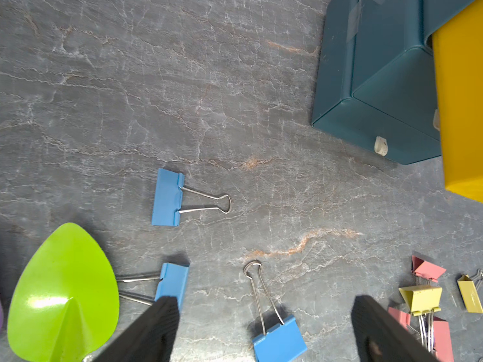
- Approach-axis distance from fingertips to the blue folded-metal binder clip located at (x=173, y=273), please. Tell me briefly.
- Roughly 8.5 centimetres.
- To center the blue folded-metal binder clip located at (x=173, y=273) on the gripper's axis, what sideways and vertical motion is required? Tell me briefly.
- It's 8.3 centimetres to the left and 7.5 centimetres down.
